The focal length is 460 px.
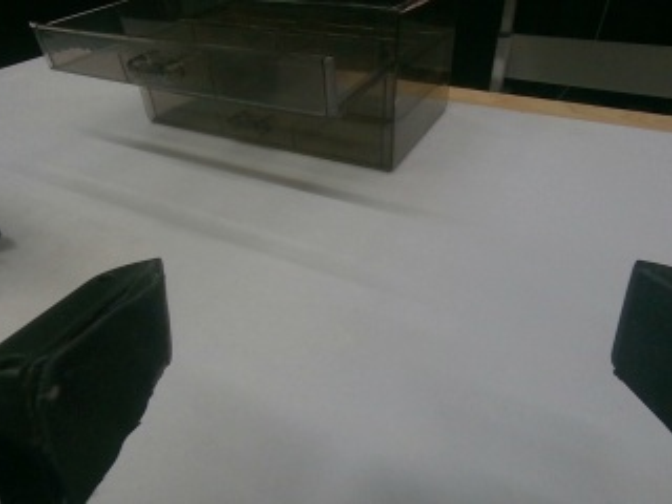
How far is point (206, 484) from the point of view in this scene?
0.508 ft

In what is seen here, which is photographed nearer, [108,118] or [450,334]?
[450,334]

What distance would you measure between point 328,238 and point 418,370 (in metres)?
0.101

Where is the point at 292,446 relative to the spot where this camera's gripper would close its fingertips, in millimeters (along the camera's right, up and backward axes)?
(-26, -63, -52)

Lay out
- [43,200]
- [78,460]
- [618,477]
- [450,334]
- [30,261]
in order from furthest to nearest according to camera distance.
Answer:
[43,200], [30,261], [450,334], [618,477], [78,460]

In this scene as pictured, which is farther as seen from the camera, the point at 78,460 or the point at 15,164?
the point at 15,164

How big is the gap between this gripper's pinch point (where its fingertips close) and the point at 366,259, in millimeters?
134

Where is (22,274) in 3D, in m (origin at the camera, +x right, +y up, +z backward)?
(-0.169, -0.012, -0.246)

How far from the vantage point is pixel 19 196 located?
31.2 centimetres

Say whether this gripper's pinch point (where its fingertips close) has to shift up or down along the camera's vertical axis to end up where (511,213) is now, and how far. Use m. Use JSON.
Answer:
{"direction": "up", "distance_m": 0.030}

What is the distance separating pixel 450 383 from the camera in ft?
0.598

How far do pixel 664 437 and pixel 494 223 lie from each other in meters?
0.138

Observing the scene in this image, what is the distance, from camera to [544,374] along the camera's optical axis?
0.602ft

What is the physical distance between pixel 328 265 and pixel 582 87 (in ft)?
5.578

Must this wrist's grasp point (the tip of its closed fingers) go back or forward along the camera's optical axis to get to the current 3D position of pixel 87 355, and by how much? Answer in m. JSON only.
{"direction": "back", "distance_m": 0.049}

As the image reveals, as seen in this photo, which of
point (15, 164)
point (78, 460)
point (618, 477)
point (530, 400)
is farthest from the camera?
point (15, 164)

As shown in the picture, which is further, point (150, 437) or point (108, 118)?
point (108, 118)

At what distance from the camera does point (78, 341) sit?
62 mm

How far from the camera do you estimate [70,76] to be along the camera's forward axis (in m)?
0.523

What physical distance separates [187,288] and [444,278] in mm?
130

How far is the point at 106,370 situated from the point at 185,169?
11.35 inches

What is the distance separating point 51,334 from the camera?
0.062 metres

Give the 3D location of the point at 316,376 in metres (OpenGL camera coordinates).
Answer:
(-0.008, -0.051, -0.187)

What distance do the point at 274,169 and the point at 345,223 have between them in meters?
0.087

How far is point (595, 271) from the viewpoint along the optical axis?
231 millimetres

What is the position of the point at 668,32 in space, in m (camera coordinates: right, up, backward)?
(1.071, 0.706, -1.437)

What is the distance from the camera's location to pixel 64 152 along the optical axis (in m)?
0.365
